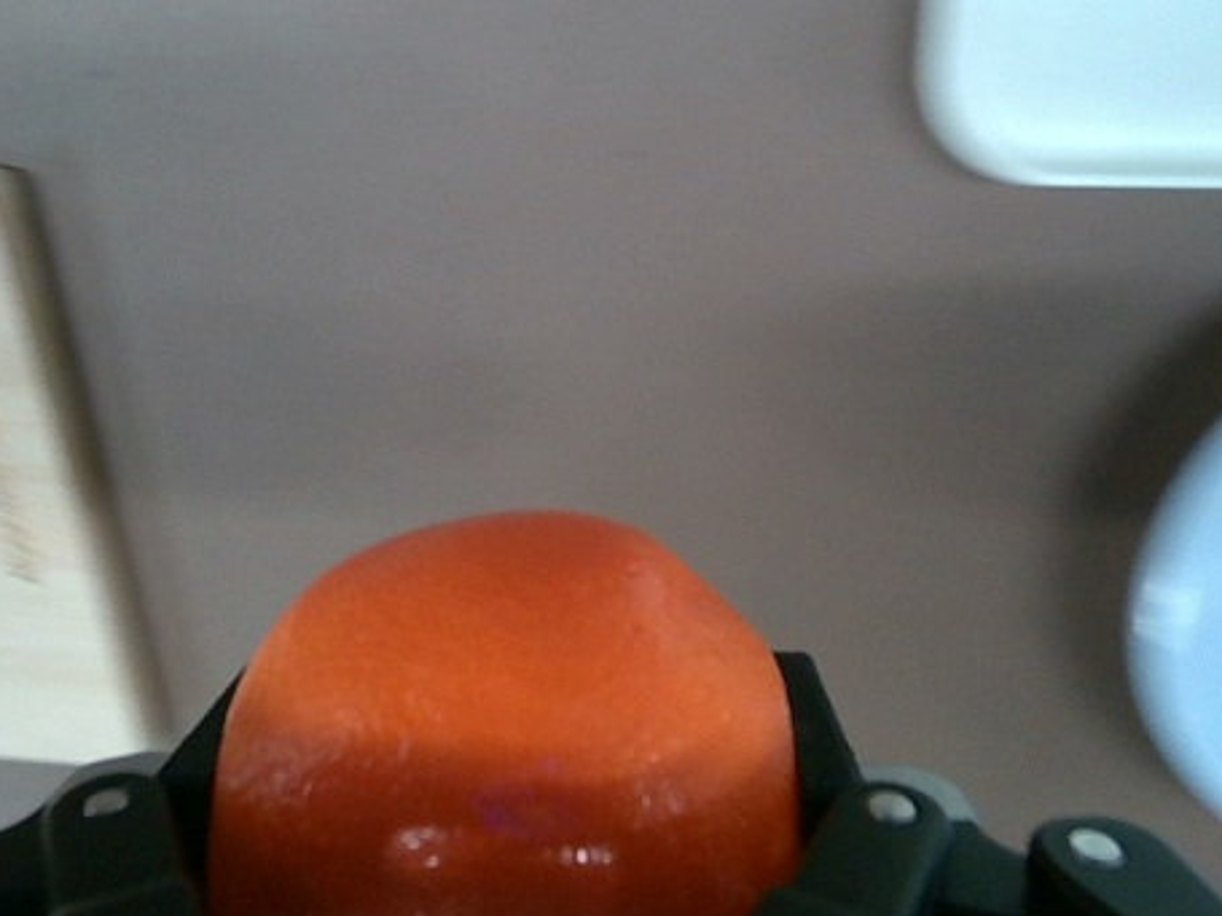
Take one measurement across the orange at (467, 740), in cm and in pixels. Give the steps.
Physical size ≈ 6.4 cm
Opposite edges: (224, 740), (790, 740)
Apparent size = 790 - 224 = 566 px
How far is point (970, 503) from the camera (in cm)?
33.0
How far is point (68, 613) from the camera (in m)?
0.385
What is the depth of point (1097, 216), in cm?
29.2
